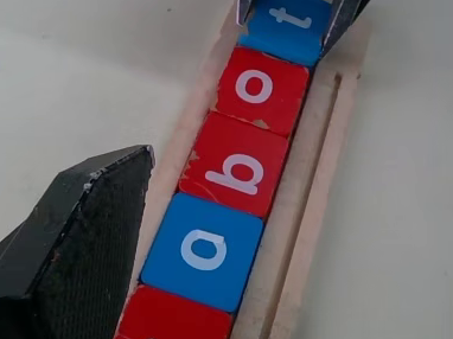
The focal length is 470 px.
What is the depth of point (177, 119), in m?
0.17
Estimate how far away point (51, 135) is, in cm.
16.3
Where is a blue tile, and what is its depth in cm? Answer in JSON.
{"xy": [202, 254], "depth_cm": 14.3}
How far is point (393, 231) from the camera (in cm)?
16.4
